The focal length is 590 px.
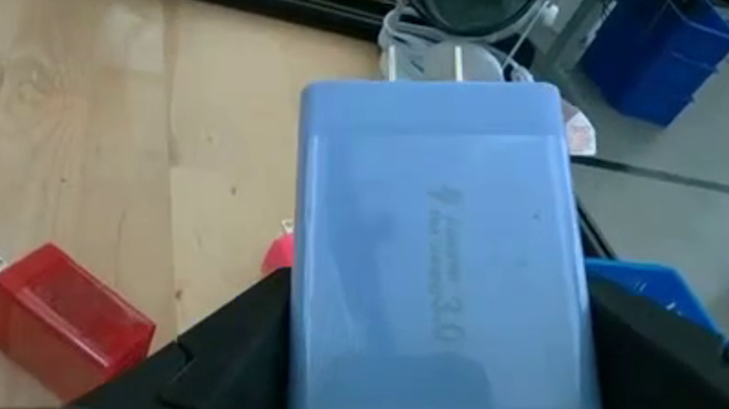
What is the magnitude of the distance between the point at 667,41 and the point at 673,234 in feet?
3.28

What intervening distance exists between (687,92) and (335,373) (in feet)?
11.27

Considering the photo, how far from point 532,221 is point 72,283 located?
195 mm

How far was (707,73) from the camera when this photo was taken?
9.658 feet

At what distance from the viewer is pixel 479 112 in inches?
3.84

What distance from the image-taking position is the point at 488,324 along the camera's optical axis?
87 millimetres

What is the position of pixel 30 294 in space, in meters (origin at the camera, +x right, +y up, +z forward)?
(-0.123, -0.033, 0.218)

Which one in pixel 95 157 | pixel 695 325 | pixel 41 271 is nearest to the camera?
pixel 695 325

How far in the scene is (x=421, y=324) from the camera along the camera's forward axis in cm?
8.7

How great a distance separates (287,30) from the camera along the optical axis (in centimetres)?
52.4

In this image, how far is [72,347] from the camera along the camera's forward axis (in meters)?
0.21

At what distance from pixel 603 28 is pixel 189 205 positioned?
3.21 metres

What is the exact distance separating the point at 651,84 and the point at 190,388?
328.3cm

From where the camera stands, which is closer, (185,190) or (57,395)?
(57,395)

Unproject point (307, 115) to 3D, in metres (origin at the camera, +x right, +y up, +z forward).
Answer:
(-0.009, 0.015, 0.099)

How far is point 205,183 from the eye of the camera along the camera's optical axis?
0.35 meters

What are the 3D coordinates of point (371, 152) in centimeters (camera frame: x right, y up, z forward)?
(0.1, 0.8, 9.5)

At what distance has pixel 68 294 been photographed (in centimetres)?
22.3

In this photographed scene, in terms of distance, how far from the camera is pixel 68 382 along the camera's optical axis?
0.23 meters

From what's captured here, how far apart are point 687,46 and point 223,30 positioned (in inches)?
114.52

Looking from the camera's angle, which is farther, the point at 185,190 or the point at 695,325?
the point at 185,190

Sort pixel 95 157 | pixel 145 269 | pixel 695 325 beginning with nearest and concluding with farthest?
pixel 695 325 < pixel 145 269 < pixel 95 157

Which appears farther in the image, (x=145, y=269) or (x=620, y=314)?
(x=145, y=269)
